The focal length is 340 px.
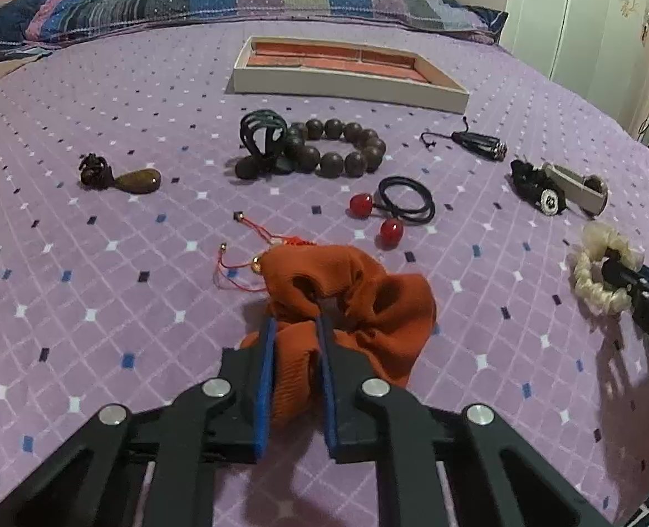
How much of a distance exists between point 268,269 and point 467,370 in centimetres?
11.5

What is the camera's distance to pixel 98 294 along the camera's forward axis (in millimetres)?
163

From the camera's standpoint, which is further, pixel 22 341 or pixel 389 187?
pixel 389 187

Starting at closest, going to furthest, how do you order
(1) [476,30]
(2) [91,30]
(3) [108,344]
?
(3) [108,344] < (2) [91,30] < (1) [476,30]

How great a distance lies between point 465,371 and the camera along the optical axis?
0.16m

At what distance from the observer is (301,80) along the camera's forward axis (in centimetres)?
39.0

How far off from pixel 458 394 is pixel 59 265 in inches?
9.55

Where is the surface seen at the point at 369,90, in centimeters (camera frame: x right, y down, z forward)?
(6.4, -22.5, 40.8)

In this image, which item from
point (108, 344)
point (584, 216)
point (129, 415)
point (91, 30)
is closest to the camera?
point (129, 415)

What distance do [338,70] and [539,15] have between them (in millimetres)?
1404

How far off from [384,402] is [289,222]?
161 millimetres

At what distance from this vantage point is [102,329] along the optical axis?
15.1 centimetres

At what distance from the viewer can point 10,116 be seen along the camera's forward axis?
1.097 ft

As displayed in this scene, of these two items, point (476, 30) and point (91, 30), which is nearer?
point (91, 30)

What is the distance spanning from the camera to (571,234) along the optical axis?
0.25 metres

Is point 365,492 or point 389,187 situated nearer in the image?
point 365,492

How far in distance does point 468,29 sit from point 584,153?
1.07 metres

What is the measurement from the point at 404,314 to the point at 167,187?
195 millimetres

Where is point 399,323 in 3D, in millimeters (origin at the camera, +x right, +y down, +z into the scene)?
(33, 26, 144)

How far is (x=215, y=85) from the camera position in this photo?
41.2 cm

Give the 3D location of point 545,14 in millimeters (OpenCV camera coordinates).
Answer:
(1096, -1124, 1044)

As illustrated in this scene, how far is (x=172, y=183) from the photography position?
0.786 ft

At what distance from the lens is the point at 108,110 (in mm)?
343
